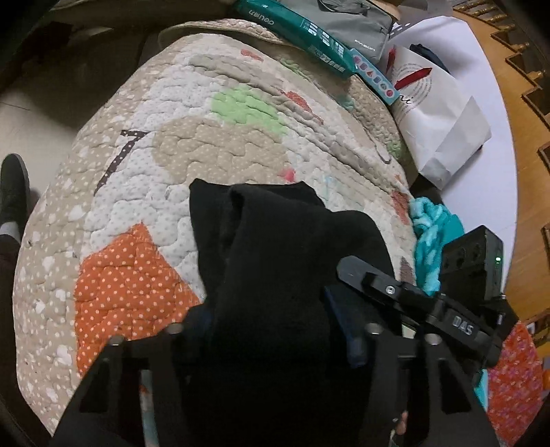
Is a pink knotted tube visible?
no
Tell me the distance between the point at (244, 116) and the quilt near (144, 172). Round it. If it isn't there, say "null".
12 cm
